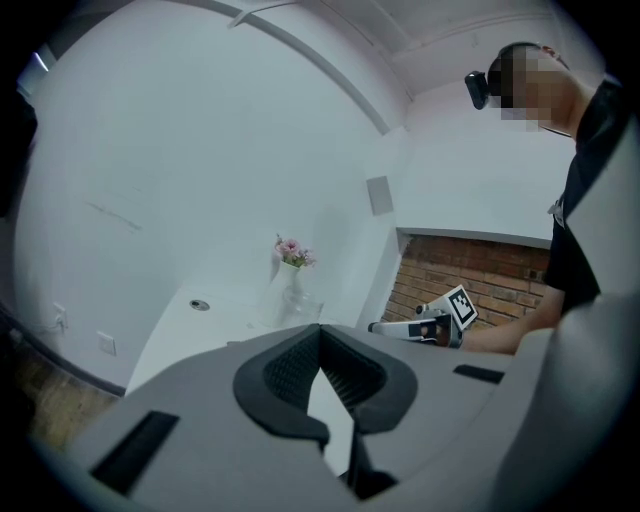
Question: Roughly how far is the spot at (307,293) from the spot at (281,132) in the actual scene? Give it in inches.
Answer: About 29.9in.

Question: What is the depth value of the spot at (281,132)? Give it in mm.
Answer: Its depth is about 539mm.

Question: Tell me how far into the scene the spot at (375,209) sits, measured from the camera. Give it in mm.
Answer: It's 906mm away.

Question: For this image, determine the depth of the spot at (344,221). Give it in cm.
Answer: Looks like 80.5cm.

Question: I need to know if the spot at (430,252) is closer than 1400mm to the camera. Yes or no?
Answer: yes

